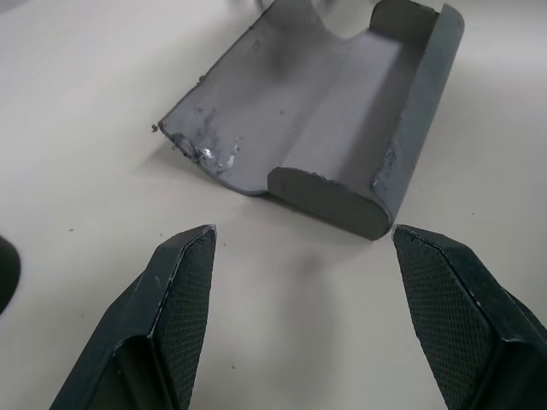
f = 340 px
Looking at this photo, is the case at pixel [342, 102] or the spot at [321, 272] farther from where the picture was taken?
The case at pixel [342, 102] is the more distant one.
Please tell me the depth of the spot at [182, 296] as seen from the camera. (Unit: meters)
Roughly 0.071 meters.
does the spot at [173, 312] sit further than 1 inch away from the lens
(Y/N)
Y
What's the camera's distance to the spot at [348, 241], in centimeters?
15.1 centimeters from the camera.
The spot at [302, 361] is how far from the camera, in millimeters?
Roughly 120 millimeters from the viewpoint.
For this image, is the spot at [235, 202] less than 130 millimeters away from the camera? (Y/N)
N
